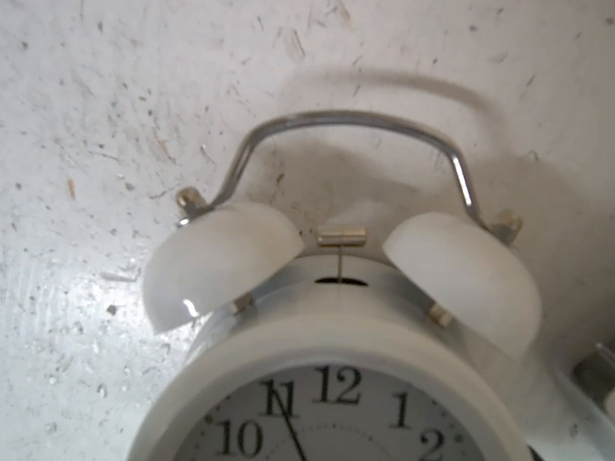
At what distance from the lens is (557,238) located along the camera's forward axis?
0.106 m

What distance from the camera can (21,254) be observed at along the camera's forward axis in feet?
0.378

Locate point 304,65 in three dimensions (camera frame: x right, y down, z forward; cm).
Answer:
(0.0, -3.9, 10.3)

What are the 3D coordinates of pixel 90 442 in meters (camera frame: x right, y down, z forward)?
(-0.069, 0.063, 0.123)

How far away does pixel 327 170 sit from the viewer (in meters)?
0.107

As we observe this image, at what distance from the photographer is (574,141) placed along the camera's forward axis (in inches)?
4.04

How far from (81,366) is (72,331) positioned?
0.036 ft

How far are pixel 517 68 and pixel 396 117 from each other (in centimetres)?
3.3

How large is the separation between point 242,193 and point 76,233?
49 millimetres

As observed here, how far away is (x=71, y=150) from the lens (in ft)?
0.361

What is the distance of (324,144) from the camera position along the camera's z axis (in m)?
0.106

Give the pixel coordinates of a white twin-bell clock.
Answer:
[331,457]

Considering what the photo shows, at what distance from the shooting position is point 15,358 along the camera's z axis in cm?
12.0

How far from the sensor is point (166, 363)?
118 mm

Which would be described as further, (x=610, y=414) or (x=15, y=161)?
(x=15, y=161)

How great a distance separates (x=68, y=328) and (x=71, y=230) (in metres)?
0.028
